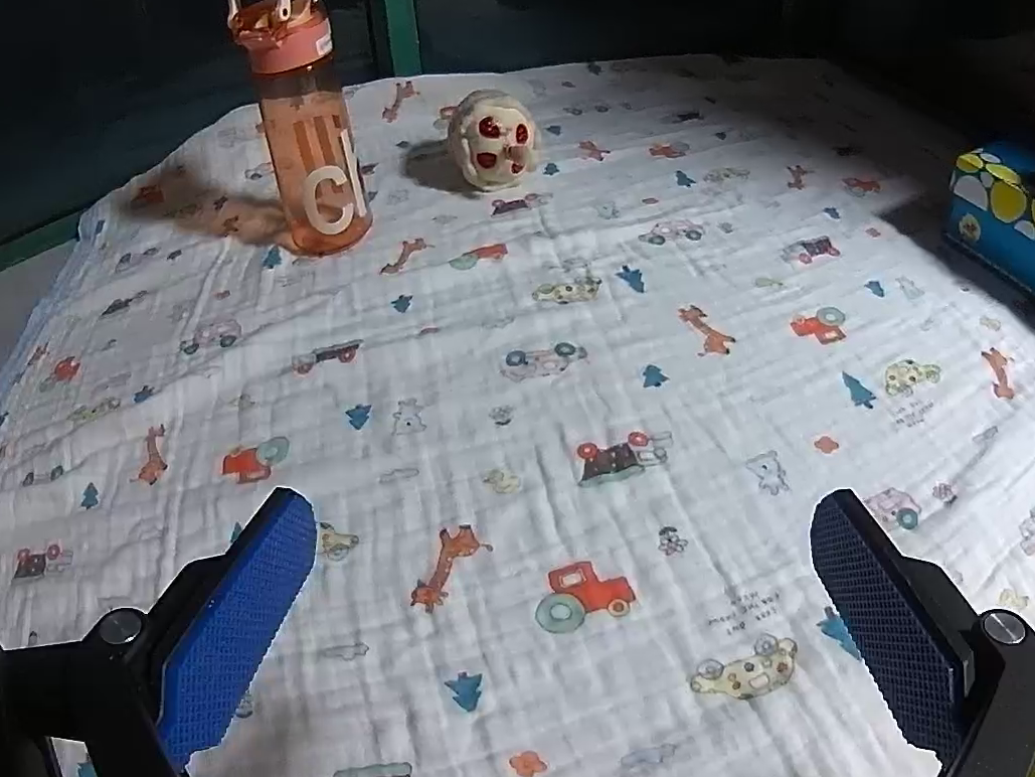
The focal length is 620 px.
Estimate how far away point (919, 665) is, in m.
0.067
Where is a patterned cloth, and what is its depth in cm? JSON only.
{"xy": [561, 698], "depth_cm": 22.7}
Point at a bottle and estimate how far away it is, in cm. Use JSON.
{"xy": [283, 30], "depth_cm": 36.6}
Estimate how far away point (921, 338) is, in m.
0.386
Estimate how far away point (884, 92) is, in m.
0.766
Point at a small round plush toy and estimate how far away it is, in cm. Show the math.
Location: (489, 135)
Opposite edges: (466, 96), (518, 181)
Span in pixels = √((518 - 466)² + (181 - 96)²) = 100 px
Physical span ≈ 9.0 cm
Distance = focal length · physical span / span in pixels = 620 · 9.0 / 100 = 55.8 cm
